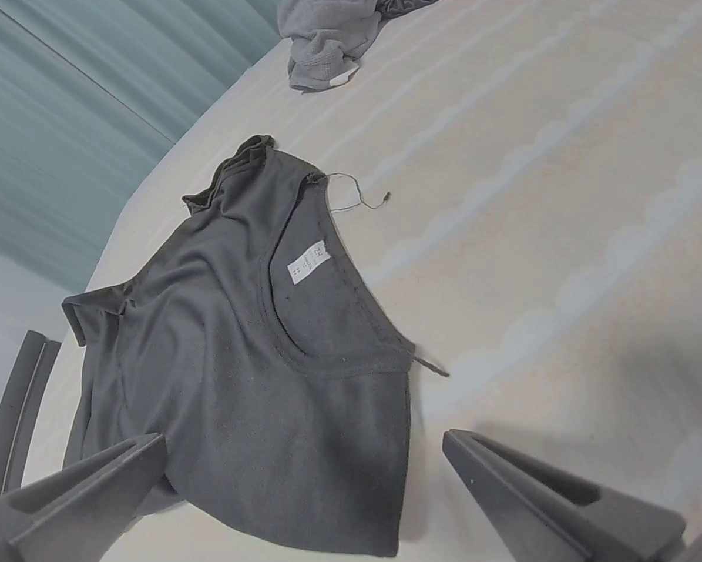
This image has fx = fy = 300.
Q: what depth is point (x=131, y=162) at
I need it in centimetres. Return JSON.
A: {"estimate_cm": 137.0}
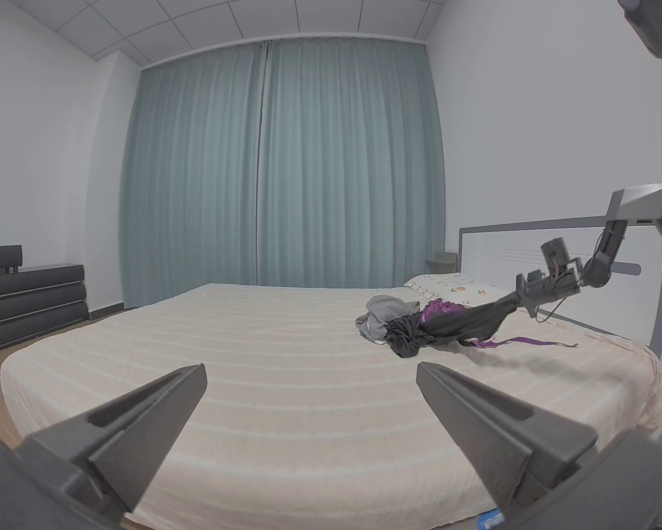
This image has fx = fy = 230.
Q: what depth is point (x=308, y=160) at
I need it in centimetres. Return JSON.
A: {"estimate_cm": 188.0}
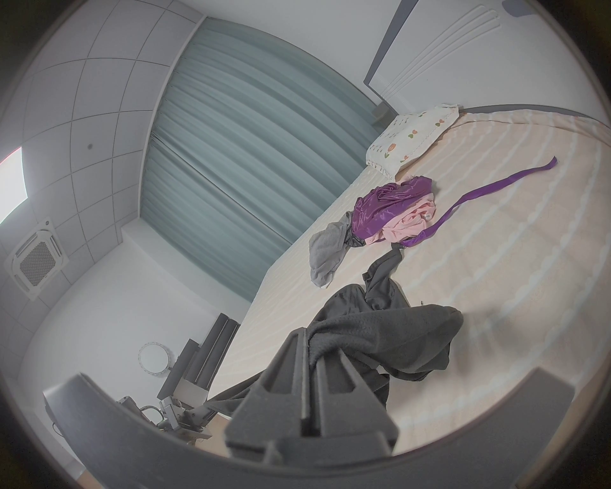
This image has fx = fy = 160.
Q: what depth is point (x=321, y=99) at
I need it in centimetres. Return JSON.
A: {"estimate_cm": 118.0}
